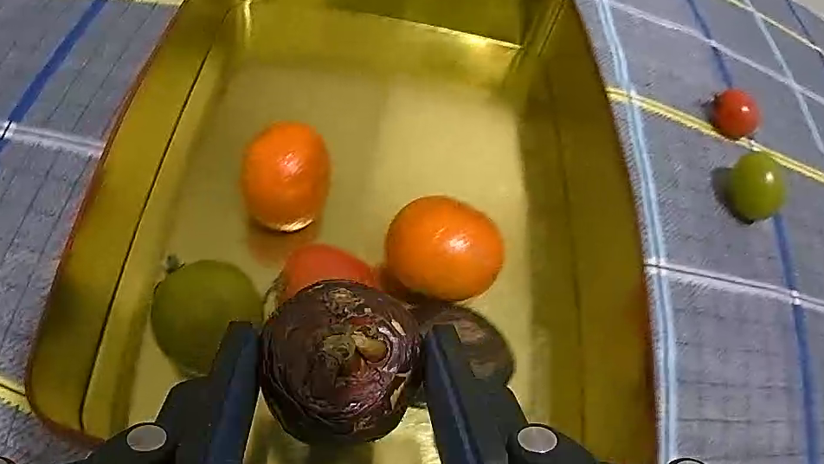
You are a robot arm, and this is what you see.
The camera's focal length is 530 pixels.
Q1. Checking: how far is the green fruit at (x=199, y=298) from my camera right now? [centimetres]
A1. Around 14.9 centimetres

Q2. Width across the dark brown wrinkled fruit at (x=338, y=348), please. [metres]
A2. Around 0.033 metres

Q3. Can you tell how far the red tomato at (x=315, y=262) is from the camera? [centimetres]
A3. Around 16.5 centimetres

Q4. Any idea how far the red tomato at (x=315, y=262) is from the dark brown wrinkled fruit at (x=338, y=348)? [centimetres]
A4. Around 6.2 centimetres

